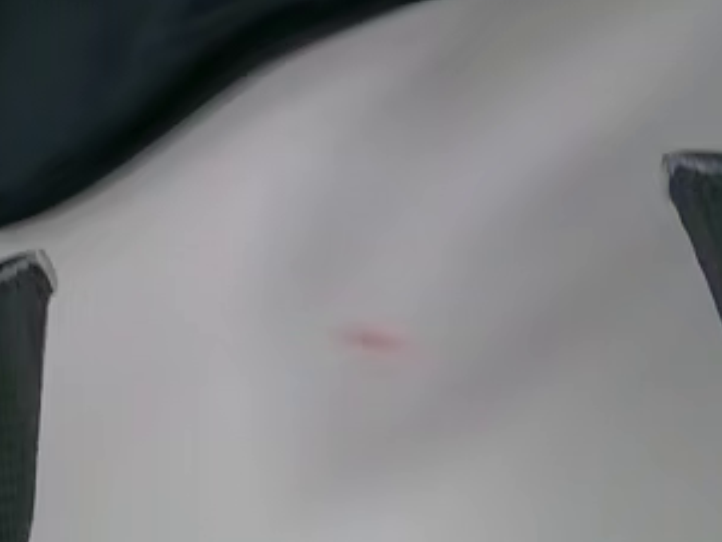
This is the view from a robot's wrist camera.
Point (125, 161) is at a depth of 8.0 in.
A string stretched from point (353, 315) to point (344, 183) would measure 1.1 in.
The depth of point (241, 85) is 8.1 in.
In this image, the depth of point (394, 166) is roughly 7.6 in.
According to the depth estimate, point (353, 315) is 7.1 in from the camera.
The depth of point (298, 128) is 7.9 in.
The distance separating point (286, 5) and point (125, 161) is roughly 2.0 in.
